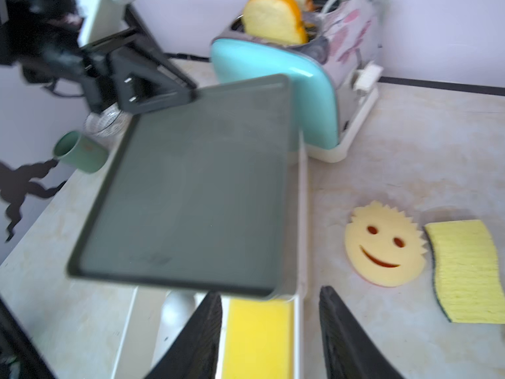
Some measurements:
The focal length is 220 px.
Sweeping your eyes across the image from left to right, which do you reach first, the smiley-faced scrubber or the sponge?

the sponge

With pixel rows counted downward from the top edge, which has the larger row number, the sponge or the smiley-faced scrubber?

the sponge

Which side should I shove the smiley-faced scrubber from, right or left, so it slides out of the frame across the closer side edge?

left

